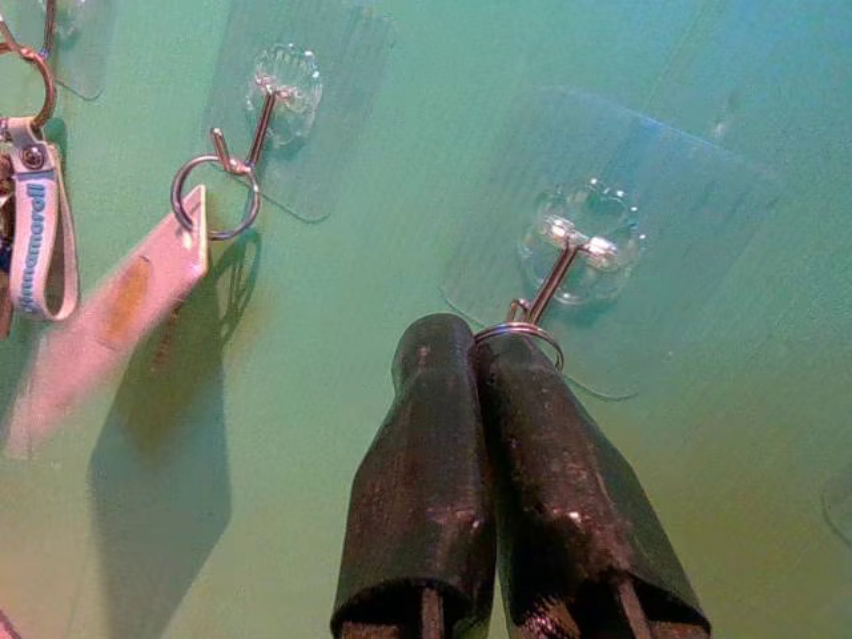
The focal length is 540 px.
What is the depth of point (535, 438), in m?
0.065
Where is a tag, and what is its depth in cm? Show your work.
Pixel: (43, 273)
Opposite edges: (41, 139), (44, 318)
Span in the image = √((44 − 41)² + (318 − 139)²) = 179 px
Real span ≈ 6.9 cm
Distance = focal length × real span ÷ span in the image = 540 × 6.9 ÷ 179 = 20.8 cm
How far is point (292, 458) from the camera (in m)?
0.179
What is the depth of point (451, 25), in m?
0.130
